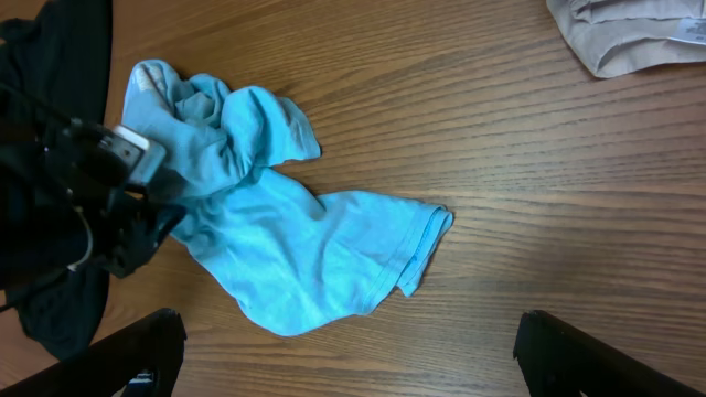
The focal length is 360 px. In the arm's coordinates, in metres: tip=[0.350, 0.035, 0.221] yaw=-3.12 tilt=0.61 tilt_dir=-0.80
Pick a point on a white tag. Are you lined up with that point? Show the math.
White tag: at (685, 32)
Where the gripper would land if lowered vertically: (469, 240)
Gap right in the picture ≈ 0.132 m
Gap up in the picture ≈ 0.138 m
Picture right, in the arm's axes = (cos(yaw), sin(yaw)) = (cos(-3.12), sin(-3.12)) = (-1.000, -0.022)
Picture up, in the arm's axes = (-sin(yaw), cos(yaw)) = (0.022, -1.000)
Move = gap right · picture right + gap up · picture up = 0.132 · (-1.000, -0.022) + 0.138 · (0.022, -1.000) = (-0.129, -0.141) m
Target = tip + move = (0.350, 0.035) + (-0.129, -0.141) = (0.221, -0.106) m
Length of the move = √((-0.129)² + (-0.141)²) = 0.191 m
Lined up (within 0.02 m)? 0.191 ≥ 0.02, so no
